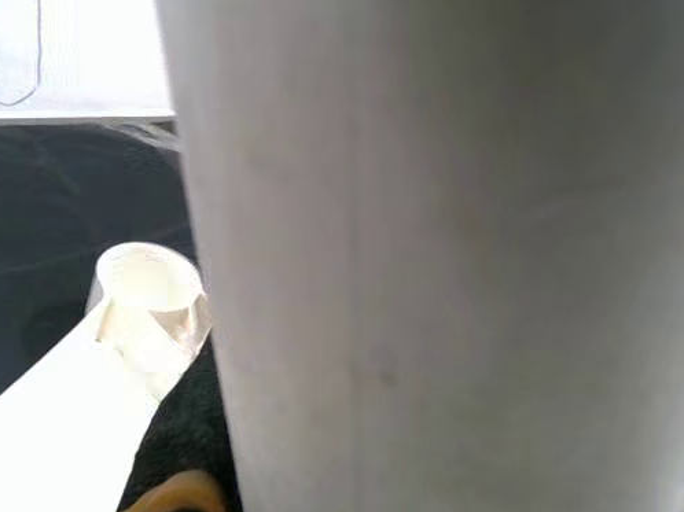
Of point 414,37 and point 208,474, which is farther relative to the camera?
point 208,474

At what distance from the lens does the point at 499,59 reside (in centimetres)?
4.0

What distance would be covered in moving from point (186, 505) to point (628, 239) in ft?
0.175

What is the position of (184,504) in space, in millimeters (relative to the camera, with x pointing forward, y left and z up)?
(62, 18, -28)

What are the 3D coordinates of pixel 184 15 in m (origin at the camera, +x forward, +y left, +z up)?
(0.049, 0.014, 0.022)

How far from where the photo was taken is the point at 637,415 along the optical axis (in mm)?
55

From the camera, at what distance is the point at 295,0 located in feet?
0.141

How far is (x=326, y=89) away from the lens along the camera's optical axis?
4.4 centimetres

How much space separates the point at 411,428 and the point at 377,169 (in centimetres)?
2.6

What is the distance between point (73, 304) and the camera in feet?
1.080

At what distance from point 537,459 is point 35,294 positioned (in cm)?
33.3

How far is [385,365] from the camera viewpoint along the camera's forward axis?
5.2 centimetres

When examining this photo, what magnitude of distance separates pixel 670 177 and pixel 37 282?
13.98 inches

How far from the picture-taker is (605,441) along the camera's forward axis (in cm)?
5.5

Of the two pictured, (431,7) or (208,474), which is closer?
(431,7)

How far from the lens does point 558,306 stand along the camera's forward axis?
0.048m
